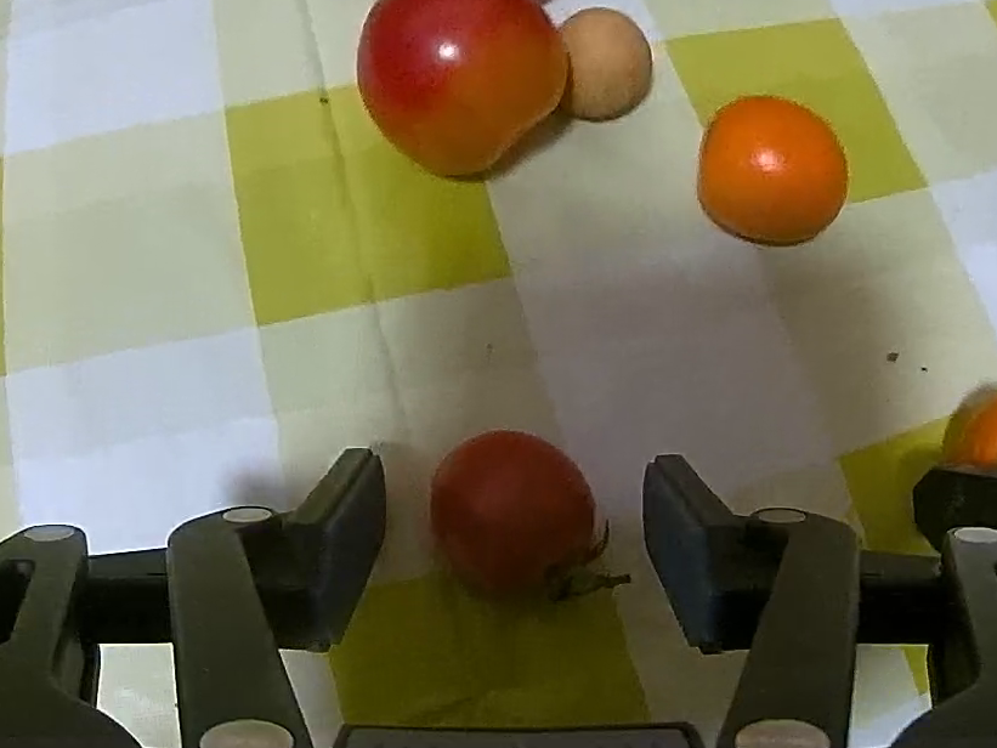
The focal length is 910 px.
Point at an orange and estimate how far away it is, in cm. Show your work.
Location: (771, 166)
Edges: (766, 246), (780, 97)
Apparent size = √((780 - 766)² + (246 - 97)²) = 150 px
True size ≈ 3.2 cm
Distance = focal length × true size / apparent size = 910 × 3.2 / 150 = 19.4 cm
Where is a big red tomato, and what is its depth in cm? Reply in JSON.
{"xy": [459, 71], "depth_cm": 17.3}
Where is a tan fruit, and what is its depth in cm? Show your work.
Location: (604, 61)
Edges: (605, 9), (610, 120)
Apparent size = √((610 - 605)² + (120 - 9)²) = 111 px
True size ≈ 2.6 cm
Distance = focal length × true size / apparent size = 910 × 2.6 / 111 = 21.3 cm
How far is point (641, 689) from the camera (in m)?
0.159
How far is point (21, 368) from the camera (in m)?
0.169
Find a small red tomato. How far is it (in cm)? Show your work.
Location: (511, 511)
Edges: (434, 540), (594, 496)
Apparent size = √((594 - 434)² + (540 - 496)²) = 166 px
True size ≈ 2.8 cm
Distance = focal length × true size / apparent size = 910 × 2.8 / 166 = 15.3 cm
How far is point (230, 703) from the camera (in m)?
0.066
